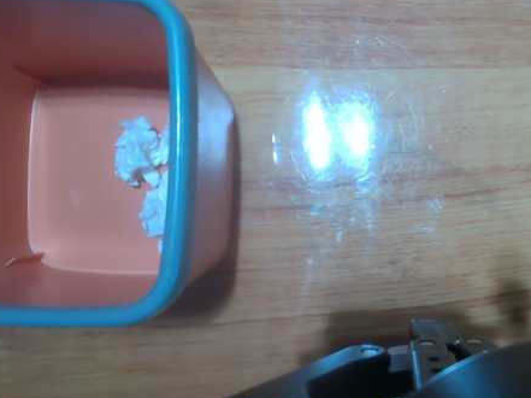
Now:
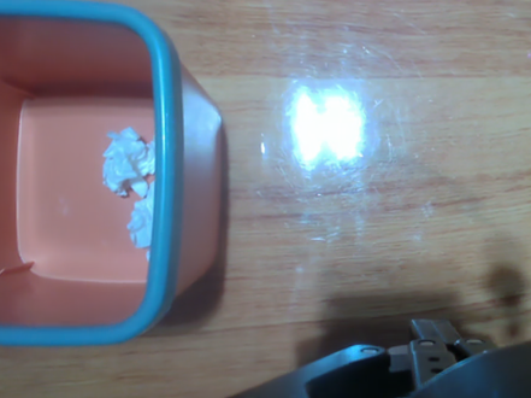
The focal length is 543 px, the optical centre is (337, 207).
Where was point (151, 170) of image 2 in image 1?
[163, 160]
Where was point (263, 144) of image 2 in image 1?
[274, 135]
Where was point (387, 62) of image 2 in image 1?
[400, 52]
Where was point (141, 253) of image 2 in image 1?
[153, 242]
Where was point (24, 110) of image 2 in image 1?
[37, 100]
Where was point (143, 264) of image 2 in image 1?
[155, 253]
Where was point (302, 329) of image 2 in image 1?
[314, 322]
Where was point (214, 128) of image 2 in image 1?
[227, 119]
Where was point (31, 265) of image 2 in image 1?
[42, 256]
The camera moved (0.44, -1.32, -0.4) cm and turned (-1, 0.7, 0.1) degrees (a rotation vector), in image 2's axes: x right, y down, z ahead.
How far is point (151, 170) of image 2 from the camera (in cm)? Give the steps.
Same point in image 1: (163, 160)
Lens distortion: small
With the camera's turn undone = (163, 160) rotated by (1, -0.7, -0.1) degrees = (155, 151)
Shift in y = 151 - 170 = -19 px
Pixels from centre = 151 - 207 = -56 px
Depth = (focal length × move down - pixels from centre × move ahead) / shift = (543 × (-1.32) - (-56) × (-0.4)) / (-19) = (-716.76 - 22.4) / (-19) = -739.16 / (-19) = 38.9 cm
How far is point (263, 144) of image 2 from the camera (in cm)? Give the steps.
Same point in image 1: (274, 135)
Lens distortion: small
With the camera's turn undone = (274, 135) rotated by (1, -0.7, -0.1) degrees = (267, 125)
Shift in y = 125 - 144 = -19 px
Pixels from centre = 125 - 207 = -82 px
Depth = (focal length × move down - pixels from centre × move ahead) / shift = (543 × (-1.32) - (-82) × (-0.4)) / (-19) = (-716.76 - 32.8) / (-19) = -749.56 / (-19) = 39.5 cm
